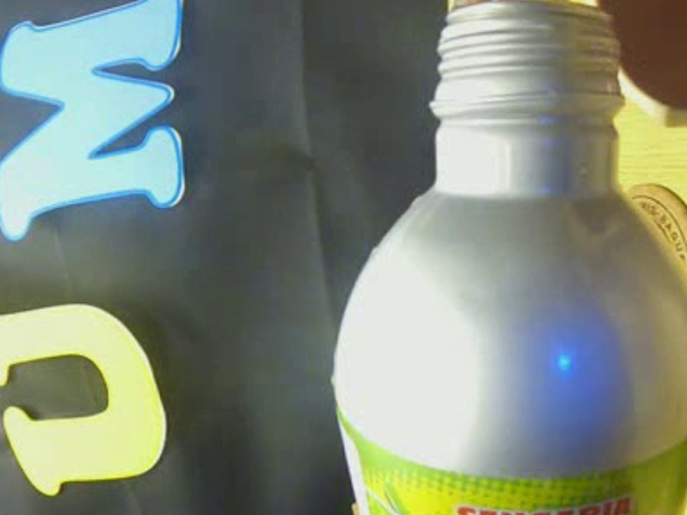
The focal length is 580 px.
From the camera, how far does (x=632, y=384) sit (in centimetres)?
6.6

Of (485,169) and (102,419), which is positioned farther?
(102,419)

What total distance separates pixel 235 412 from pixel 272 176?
35.9 centimetres

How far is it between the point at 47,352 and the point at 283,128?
476 millimetres

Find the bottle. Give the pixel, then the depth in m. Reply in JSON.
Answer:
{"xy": [521, 377], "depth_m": 0.067}

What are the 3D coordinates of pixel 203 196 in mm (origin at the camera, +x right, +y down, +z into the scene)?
(-185, -95, 745)

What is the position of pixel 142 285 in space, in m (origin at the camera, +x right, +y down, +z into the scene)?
(-0.273, 0.030, 0.756)

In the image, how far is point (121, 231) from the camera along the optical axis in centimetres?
75.0

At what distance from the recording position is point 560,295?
0.069m

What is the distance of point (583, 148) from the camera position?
0.249ft

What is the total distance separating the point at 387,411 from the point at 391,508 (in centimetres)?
2.1

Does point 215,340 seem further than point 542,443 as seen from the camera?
Yes

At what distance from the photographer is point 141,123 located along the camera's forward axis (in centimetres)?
73.8

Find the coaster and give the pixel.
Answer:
(680, 235)

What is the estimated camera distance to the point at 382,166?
2.428ft

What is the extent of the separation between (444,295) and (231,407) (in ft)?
2.457

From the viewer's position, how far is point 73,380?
76.7 cm

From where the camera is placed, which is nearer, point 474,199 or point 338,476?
point 474,199

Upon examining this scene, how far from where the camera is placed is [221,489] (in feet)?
2.563
